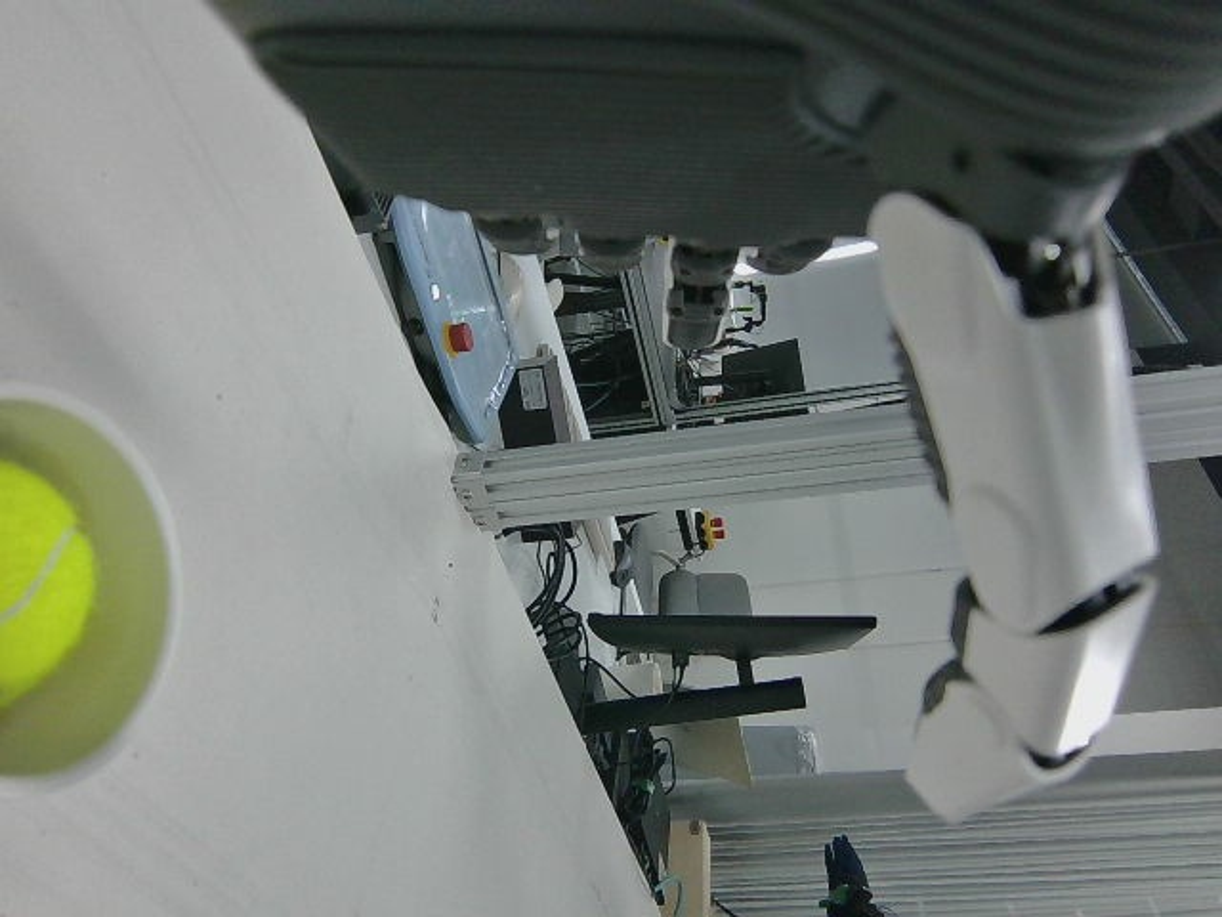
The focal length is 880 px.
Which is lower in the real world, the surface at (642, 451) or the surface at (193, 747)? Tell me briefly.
It's the surface at (193, 747).

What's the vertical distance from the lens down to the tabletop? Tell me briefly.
It's 0.260 metres up.

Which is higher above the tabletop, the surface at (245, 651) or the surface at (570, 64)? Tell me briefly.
It's the surface at (570, 64).

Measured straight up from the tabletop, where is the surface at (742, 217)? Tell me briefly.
It's 0.259 metres up.

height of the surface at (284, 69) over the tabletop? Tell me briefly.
Its height is 0.219 metres.

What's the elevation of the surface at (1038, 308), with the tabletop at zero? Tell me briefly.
It's 0.284 metres up.

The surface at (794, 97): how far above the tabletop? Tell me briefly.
It's 0.265 metres up.

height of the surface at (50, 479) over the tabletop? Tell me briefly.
Its height is 0.048 metres.

